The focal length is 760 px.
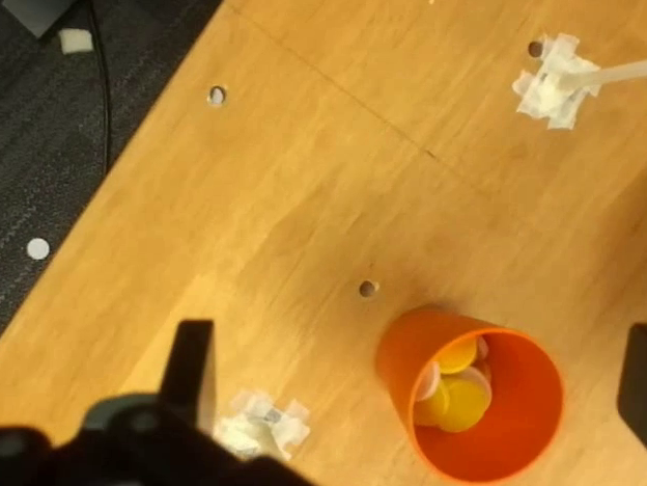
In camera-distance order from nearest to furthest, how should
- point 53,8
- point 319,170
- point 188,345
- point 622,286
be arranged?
1. point 188,345
2. point 319,170
3. point 622,286
4. point 53,8

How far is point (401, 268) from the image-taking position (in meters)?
0.429

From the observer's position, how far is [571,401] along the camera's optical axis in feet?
1.527

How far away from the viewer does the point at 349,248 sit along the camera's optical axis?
1.380 feet

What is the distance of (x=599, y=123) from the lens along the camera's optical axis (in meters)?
0.441

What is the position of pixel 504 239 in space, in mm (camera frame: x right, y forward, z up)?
(102, 440, 2)

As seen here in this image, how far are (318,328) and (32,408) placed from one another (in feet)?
0.527

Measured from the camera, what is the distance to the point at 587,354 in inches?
18.24

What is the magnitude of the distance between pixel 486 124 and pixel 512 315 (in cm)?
11.1

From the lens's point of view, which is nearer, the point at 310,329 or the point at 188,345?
the point at 188,345

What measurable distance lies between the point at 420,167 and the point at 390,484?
0.185m

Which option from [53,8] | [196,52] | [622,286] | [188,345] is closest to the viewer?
[188,345]

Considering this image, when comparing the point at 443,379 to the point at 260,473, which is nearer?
the point at 260,473

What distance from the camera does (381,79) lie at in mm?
408

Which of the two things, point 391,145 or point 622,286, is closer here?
point 391,145

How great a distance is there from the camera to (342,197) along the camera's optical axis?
0.415 metres

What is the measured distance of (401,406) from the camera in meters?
0.367

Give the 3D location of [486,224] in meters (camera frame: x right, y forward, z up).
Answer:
(0.091, 0.436, 0.010)

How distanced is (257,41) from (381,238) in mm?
125

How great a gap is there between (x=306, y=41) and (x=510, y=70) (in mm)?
114

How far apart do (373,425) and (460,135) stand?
17.1cm

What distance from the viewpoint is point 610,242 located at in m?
0.455

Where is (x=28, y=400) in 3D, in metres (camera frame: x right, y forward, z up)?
(-0.157, 0.395, -0.084)
